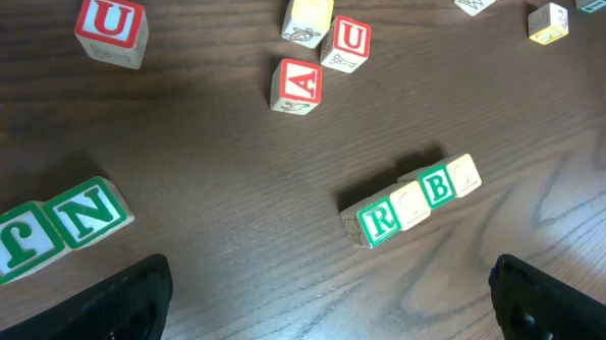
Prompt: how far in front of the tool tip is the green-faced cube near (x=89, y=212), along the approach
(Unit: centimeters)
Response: roughly 7.2 centimeters

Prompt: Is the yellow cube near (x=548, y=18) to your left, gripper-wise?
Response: nope

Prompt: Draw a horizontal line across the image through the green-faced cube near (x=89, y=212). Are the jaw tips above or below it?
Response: below

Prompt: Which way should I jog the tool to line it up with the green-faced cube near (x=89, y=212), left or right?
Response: left

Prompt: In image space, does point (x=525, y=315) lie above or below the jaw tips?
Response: below

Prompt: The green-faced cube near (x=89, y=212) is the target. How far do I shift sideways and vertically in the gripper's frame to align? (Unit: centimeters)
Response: left 12.6 centimeters, down 3.0 centimeters

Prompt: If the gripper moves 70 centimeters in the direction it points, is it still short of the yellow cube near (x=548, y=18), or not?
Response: nope

